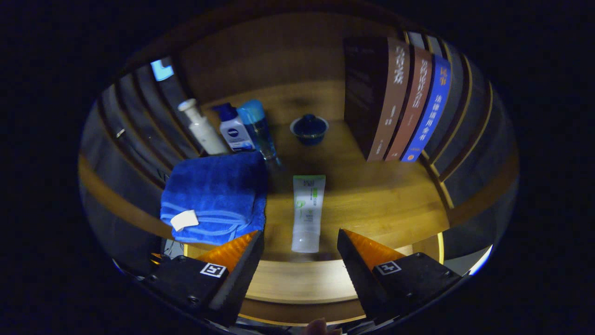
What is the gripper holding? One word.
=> Nothing
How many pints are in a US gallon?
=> There are 8 pints in a US gallon.
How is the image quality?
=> The scene is dimly lit, with strong fisheye distortion and black edges.
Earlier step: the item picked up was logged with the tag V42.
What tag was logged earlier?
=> V42
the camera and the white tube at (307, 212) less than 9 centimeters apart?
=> nope
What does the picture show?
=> A fisheye view of a wooden surface with a white tube, a blue towel, bottles, a small dark blue bowl-like item and upright books, with gripper jaws in front.
